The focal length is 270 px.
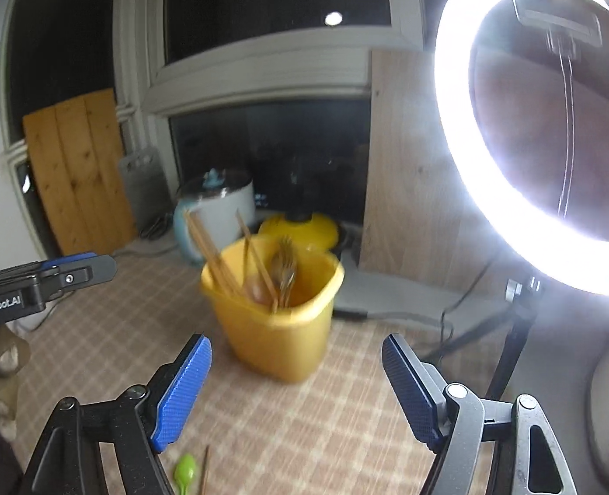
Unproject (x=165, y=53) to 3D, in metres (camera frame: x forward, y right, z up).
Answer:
(0.517, -0.371, 0.537)

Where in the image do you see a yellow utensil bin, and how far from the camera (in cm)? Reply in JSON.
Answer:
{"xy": [278, 325], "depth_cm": 22.5}

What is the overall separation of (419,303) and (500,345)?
0.162 meters

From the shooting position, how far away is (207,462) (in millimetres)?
209

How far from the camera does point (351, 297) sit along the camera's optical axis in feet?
1.467

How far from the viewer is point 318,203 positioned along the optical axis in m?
0.637

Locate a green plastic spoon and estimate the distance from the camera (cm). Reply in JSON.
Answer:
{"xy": [184, 478], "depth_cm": 18.5}

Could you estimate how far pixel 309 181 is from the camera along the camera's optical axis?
61.5cm

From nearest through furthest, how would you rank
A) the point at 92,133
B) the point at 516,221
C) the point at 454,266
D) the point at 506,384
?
1. the point at 516,221
2. the point at 506,384
3. the point at 454,266
4. the point at 92,133

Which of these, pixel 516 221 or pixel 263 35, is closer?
pixel 516 221

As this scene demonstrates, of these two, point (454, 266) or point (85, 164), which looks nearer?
point (454, 266)

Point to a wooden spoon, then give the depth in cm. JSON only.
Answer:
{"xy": [264, 274], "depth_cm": 32.8}

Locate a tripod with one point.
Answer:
(534, 128)

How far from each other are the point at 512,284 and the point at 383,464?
22.2 centimetres

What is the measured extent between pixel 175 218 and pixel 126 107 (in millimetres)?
448

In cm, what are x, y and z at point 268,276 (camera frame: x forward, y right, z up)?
(33.2, -4.5, -3.5)

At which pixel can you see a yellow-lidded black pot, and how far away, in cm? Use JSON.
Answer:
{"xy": [297, 228], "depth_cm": 44.7}

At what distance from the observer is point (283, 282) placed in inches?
12.97

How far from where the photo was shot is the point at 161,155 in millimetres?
697

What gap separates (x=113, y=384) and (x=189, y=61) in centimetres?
68.5

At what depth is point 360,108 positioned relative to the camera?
1.572ft

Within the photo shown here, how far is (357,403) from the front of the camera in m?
0.279

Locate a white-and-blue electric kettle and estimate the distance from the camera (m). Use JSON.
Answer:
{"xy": [214, 207], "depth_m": 0.491}
